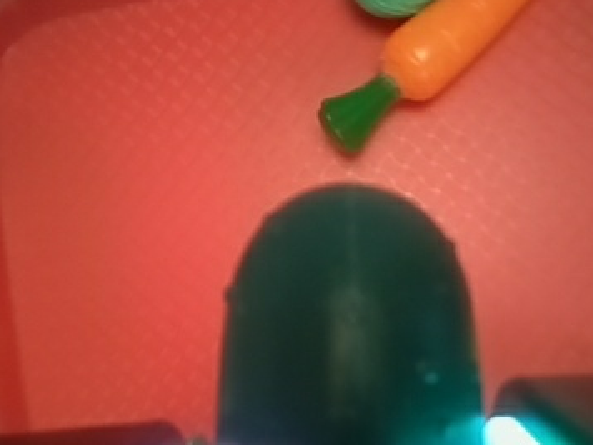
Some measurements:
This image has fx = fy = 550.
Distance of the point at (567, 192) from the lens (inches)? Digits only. 8.6
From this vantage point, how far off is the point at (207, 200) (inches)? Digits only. 9.7
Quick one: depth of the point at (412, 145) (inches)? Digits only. 9.0
